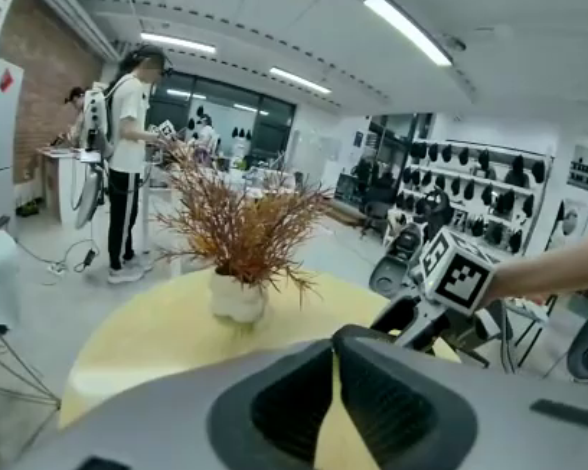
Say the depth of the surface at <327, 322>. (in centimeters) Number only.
38
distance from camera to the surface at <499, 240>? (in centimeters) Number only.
184
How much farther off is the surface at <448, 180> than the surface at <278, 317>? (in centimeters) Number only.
202
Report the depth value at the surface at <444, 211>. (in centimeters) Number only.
106
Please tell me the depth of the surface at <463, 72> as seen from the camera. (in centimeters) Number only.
195
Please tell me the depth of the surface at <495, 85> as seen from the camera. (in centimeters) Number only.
182
